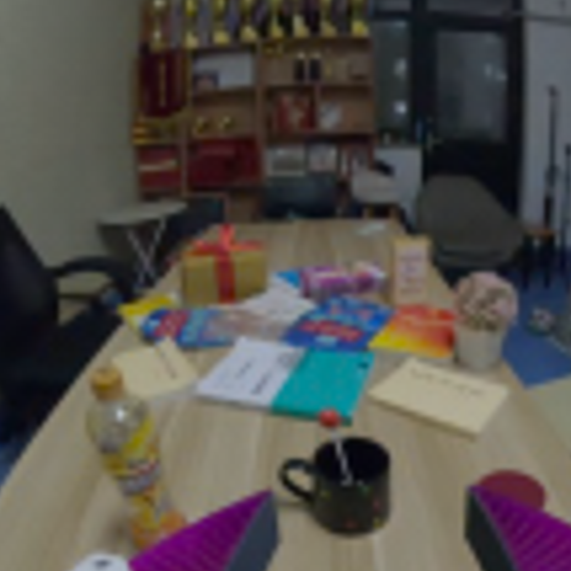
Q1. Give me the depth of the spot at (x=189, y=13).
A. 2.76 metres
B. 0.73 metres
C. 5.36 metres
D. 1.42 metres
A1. A

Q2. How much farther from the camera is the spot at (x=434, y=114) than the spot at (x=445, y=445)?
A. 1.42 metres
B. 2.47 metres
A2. B

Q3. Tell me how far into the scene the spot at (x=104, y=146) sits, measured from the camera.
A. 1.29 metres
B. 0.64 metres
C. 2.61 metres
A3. C

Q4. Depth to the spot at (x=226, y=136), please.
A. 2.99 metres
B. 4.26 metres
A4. A

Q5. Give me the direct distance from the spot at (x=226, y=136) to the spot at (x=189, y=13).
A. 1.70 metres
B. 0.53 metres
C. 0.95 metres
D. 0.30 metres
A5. C

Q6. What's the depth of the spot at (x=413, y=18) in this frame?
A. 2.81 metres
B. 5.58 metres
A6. A

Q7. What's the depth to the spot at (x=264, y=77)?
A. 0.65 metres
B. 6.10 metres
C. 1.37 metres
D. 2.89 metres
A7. D

